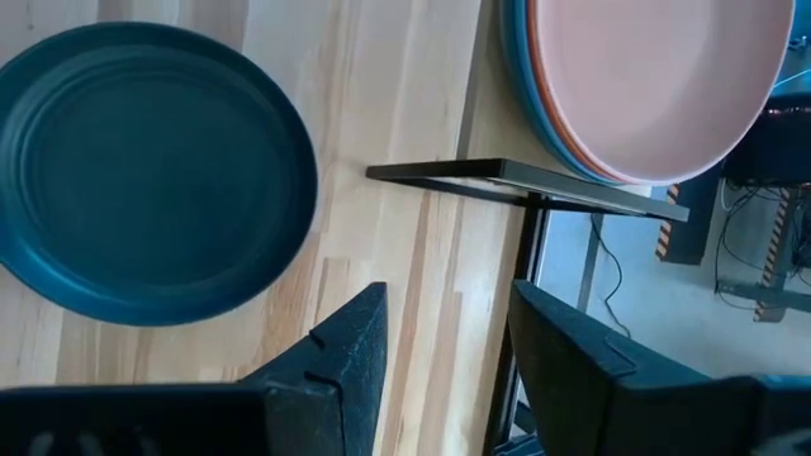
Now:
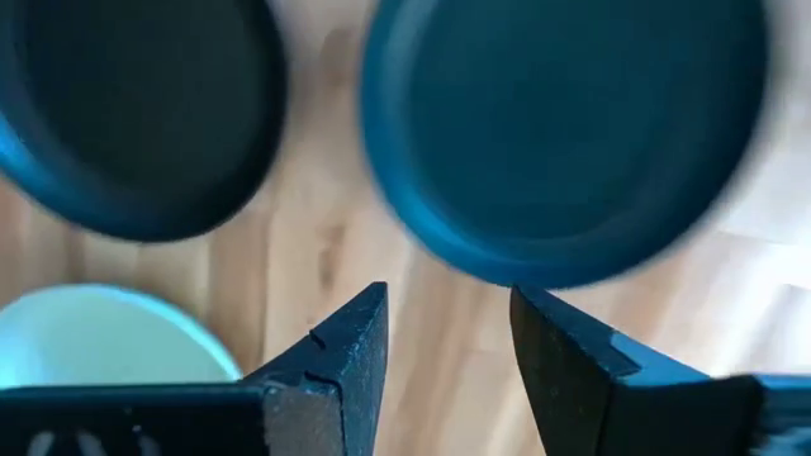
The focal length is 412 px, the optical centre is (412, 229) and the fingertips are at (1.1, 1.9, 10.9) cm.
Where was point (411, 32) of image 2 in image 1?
[29, 106]
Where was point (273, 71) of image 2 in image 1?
out of view
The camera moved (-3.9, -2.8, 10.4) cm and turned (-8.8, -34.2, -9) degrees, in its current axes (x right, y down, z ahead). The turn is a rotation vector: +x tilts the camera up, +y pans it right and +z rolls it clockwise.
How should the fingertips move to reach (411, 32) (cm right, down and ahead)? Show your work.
Same point in image 1: (29, 106)
Lens distortion: too large to triangulate
Estimated depth ≈ 20.4 cm
Right of the camera = (x - centre x) × depth / focal length = (411 - 412) × 20.4 / 412 = 0.0 cm
Down from the camera = (y - centre y) × depth / focal length = (32 - 229) × 20.4 / 412 = -9.8 cm
Offset = (right, down, depth) - fingertips = (0.0, -9.8, 20.4) - (1.1, 1.9, 10.9) = (-1.1, -11.7, 9.5) cm
Would the fingertips close on that exact spot? no
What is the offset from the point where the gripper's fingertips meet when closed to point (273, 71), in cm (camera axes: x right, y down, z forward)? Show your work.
Same point in image 1: out of view, so can't triangulate
Estimated depth ≈ 22.1 cm
Right of the camera ≈ -7.6 cm
Down from the camera ≈ -8.6 cm
Offset = (right, down, depth) - fingertips = (-7.6, -8.6, 22.1) - (1.1, 1.9, 10.9) = (-8.7, -10.5, 11.2) cm
Would the fingertips close on that exact spot? no
